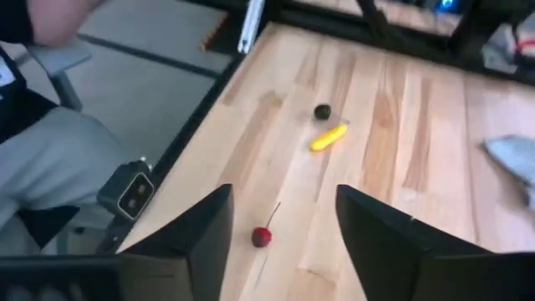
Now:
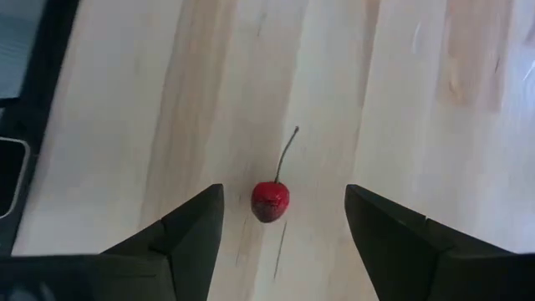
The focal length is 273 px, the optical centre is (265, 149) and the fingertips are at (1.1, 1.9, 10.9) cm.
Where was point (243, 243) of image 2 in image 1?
[241, 266]
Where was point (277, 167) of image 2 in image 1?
[268, 222]
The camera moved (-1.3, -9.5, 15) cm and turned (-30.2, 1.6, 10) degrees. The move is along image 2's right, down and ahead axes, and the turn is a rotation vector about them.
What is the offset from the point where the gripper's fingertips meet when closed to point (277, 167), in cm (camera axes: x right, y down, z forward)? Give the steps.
Same point in image 1: (268, 222)
Lens distortion: small
With the camera's turn undone = (268, 222) rotated by (30.2, -1.6, -10) degrees = (260, 74)
Shift in y = 74 − 167 = -93 px
Pixels from centre = 74 − 149 = -75 px
Depth = (focal length × move down − pixels from centre × move ahead) ÷ shift = (273 × (-9.5) − (-75) × 15) ÷ (-93) = (-2593.5 − (-1125)) ÷ (-93) = -1468.5 ÷ (-93) = 15.8 cm
Right of the camera = (x − centre x) × depth ÷ focal length = (277 − 265) × 15.8 ÷ 273 = 0.7 cm
Down from the camera = (y − centre y) × depth ÷ focal length = (167 − 149) × 15.8 ÷ 273 = 1.0 cm
From the fingertips = (right, down, depth) − fingertips = (0.7, 1.0, 15.8) − (1.1, 1.9, 10.9) = (-0.4, -0.9, 4.9) cm
Would the fingertips close on that exact spot? no
